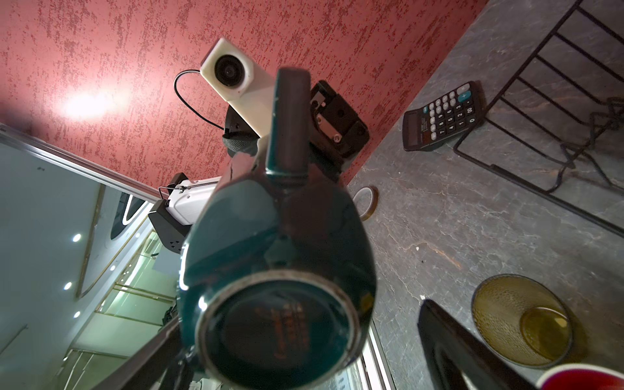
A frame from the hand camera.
Measured left/right from the fingertips, the handle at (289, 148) sits 5 millimetres to the left.
In the tool frame, the handle's up/down displacement from the approach line is 65 millimetres up.
The depth at the handle is 76 millimetres.
